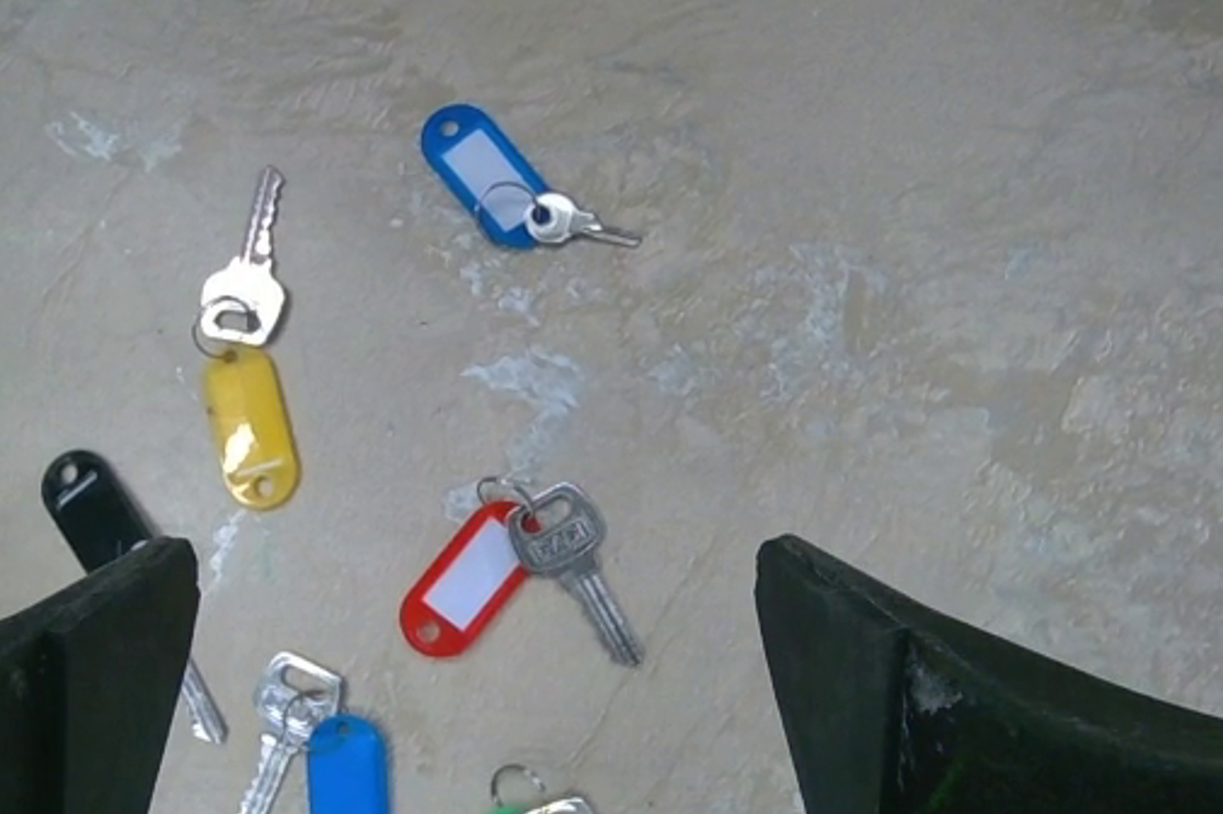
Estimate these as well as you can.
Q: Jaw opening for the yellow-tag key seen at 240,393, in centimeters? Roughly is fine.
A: About 2 cm.
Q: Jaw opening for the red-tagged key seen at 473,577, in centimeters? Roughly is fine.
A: About 2 cm.
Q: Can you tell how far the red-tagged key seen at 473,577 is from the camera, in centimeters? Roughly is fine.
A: About 26 cm.
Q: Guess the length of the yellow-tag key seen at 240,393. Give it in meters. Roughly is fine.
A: About 0.05 m.
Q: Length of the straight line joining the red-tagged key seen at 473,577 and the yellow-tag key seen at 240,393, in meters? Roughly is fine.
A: About 0.09 m.
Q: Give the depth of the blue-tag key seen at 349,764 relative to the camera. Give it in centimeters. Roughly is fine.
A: About 26 cm.
